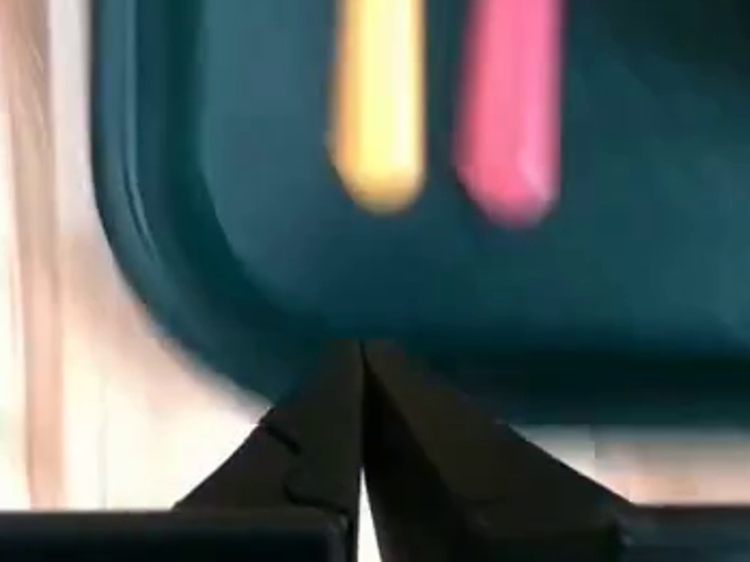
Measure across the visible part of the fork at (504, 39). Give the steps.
Actual span ~ 2.0 cm
Endpoints: (466, 39), (559, 41)
Apparent span = sqrt((559 - 466)**2 + (41 - 39)**2) = 93 px
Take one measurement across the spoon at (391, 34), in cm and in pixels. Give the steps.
Actual span ~ 2.0 cm
Endpoints: (337, 34), (423, 34)
Apparent span = 423 - 337 = 86 px
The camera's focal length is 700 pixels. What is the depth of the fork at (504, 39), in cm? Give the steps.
Depth = focal length * actual span / apparent span = 700 * 2.0 / 93 = 15.1 cm
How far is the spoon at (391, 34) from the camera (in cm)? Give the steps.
Depth = focal length * actual span / apparent span = 700 * 2.0 / 86 = 16.3 cm
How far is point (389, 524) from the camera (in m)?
0.084
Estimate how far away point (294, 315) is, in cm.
16.1
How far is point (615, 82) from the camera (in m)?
0.156
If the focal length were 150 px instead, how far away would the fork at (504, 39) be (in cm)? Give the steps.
Depth = focal length * actual span / apparent span = 150 * 2.0 / 93 = 3.2 cm
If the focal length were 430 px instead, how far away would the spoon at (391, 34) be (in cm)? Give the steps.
Depth = focal length * actual span / apparent span = 430 * 2.0 / 86 = 10.0 cm
